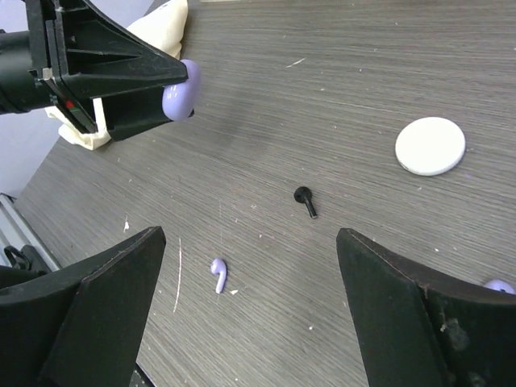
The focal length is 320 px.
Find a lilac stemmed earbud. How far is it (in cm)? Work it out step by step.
Location: (219, 268)
Edges: (216, 258), (223, 288)
Span in pixels = √((223 - 216)² + (288 - 258)²) = 31 px
Actual span ≈ 2.9 cm
Depth = focal length · actual span / span in pixels = 320 · 2.9 / 31 = 29.9 cm
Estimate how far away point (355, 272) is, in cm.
12.2
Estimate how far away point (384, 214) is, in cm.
26.0
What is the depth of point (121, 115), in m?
0.28
